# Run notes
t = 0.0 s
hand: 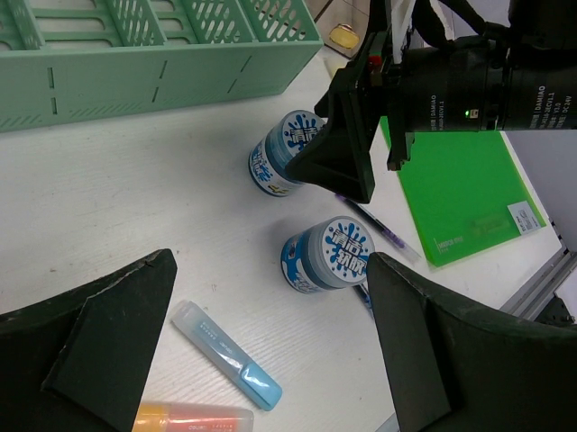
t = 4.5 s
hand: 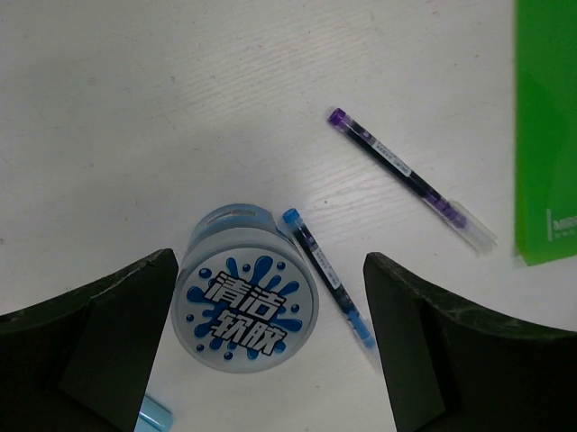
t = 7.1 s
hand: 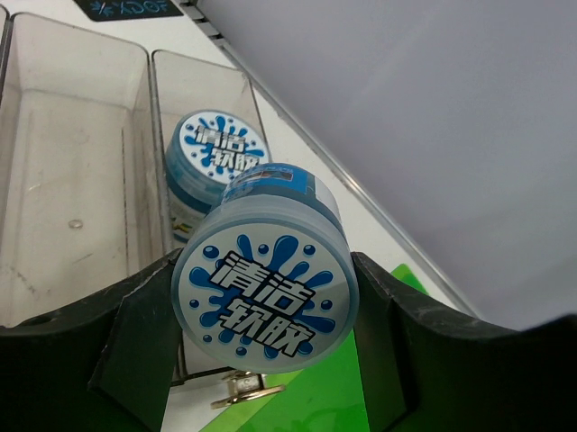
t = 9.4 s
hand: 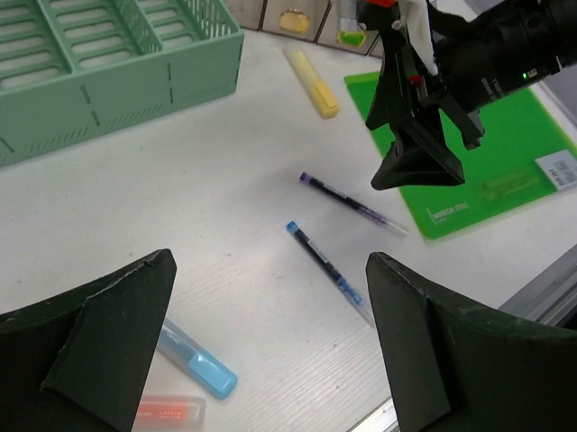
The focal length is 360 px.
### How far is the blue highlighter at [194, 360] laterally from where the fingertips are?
Left 71 millimetres.

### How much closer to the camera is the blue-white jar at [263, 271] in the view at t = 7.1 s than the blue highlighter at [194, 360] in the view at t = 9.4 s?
194 millimetres.

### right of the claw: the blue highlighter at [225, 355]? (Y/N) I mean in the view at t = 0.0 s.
N.

